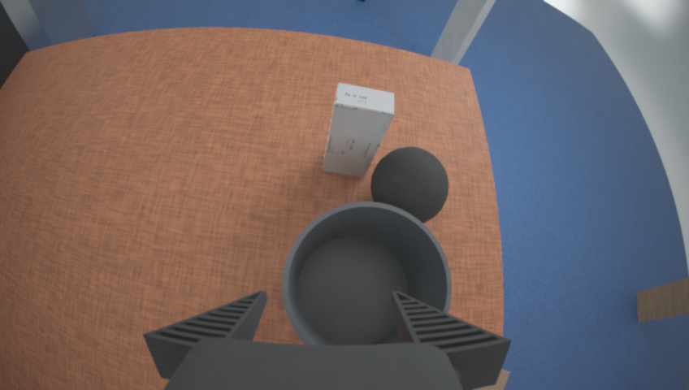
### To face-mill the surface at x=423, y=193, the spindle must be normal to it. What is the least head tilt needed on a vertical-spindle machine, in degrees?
35 degrees.

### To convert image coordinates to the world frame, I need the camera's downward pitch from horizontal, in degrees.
66 degrees.

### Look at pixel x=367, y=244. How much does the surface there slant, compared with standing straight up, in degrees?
90 degrees.

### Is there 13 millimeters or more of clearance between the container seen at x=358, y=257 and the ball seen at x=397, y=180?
No.

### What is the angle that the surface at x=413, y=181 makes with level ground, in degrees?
24 degrees.

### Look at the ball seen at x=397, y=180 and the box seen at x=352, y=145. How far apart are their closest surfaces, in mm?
5 millimeters.

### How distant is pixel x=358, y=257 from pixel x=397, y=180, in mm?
77 millimeters.

